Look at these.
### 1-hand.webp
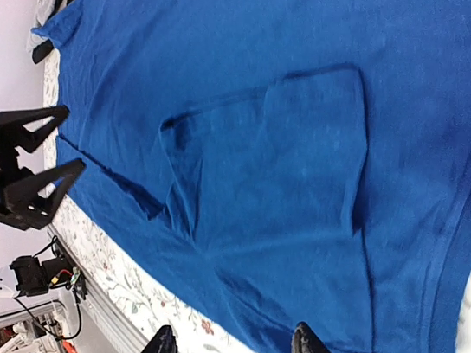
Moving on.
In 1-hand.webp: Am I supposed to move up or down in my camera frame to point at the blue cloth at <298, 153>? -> up
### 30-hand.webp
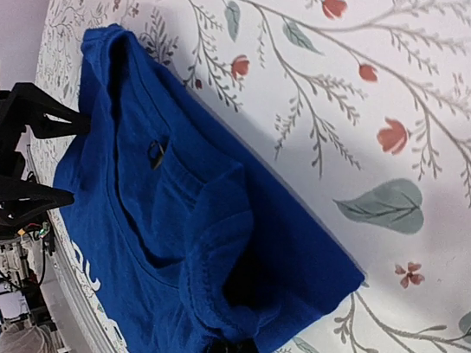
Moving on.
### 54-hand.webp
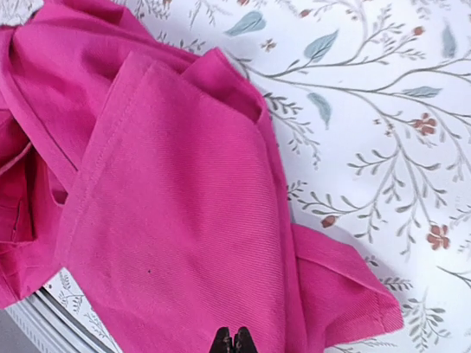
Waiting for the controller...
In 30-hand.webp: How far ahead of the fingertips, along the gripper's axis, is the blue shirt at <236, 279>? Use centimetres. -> about 3.4 centimeters
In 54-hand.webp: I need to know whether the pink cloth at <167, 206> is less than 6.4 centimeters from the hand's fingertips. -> no
